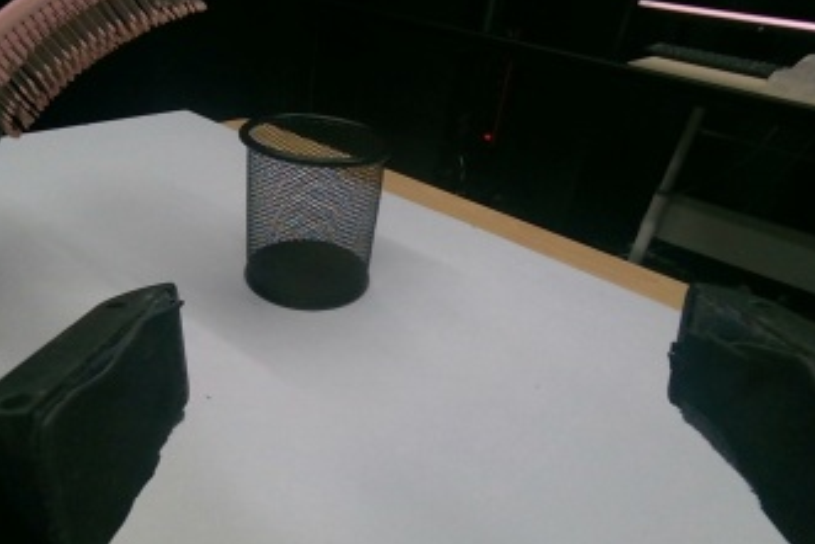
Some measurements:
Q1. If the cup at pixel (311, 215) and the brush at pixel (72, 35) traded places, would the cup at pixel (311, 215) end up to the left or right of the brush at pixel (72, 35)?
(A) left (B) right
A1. (A) left

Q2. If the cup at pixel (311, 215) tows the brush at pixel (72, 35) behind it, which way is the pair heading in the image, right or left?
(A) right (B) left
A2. (A) right

